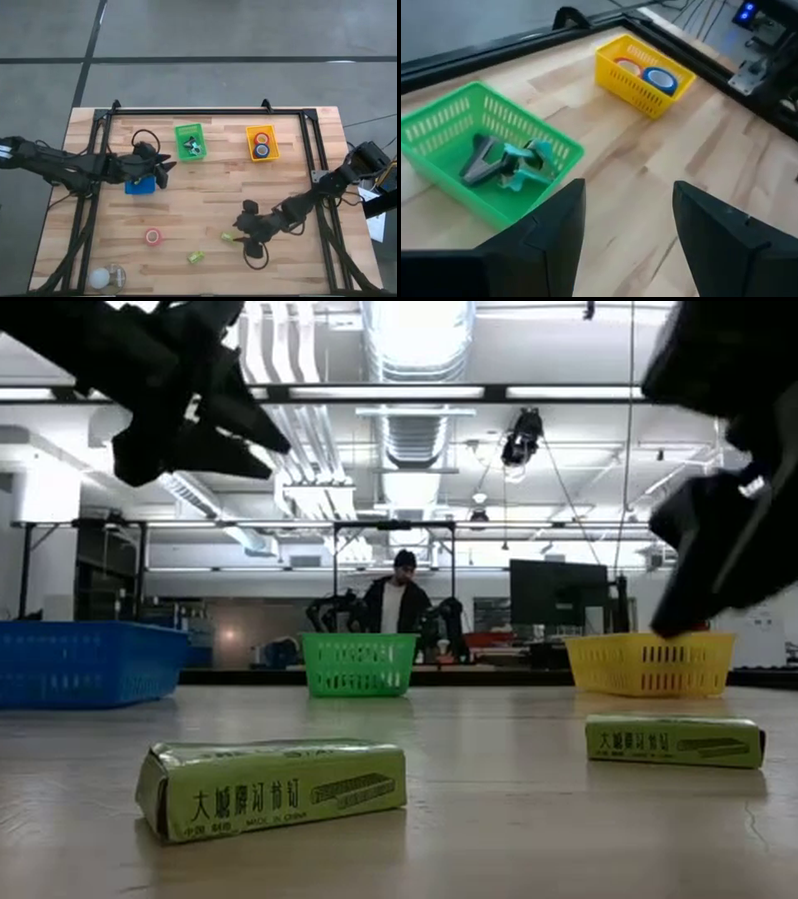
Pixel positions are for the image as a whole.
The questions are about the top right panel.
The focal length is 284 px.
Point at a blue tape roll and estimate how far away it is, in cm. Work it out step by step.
Position in the image: (658, 78)
Edges: (645, 68), (676, 88)
Span in pixels = √((676 − 645)² + (88 − 68)²) = 37 px
True span ≈ 7.3 cm
Distance from the camera = focal length × true span / span in pixels = 284 × 7.3 / 37 = 56.0 cm
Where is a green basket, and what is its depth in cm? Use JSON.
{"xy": [483, 149], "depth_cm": 34.7}
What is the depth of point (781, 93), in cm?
59.6
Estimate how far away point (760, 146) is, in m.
0.649
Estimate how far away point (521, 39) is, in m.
0.586
